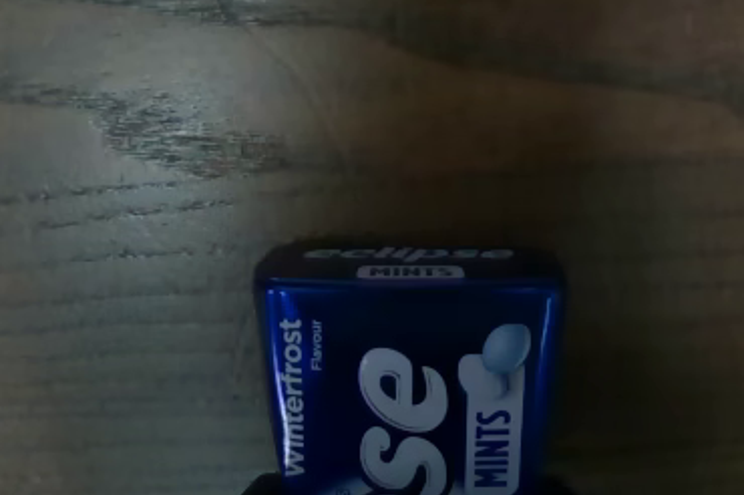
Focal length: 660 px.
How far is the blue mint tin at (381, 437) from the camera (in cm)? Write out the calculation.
Physical size ≈ 3.3 cm
Endpoints: (276, 437), (543, 437)
Size in pixels = 543 - 276 = 267 px
Distance = focal length · physical size / size in pixels = 660 · 3.3 / 267 = 8.2 cm
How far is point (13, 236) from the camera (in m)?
0.099
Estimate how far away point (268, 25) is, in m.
0.093
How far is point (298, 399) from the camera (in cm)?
8.0
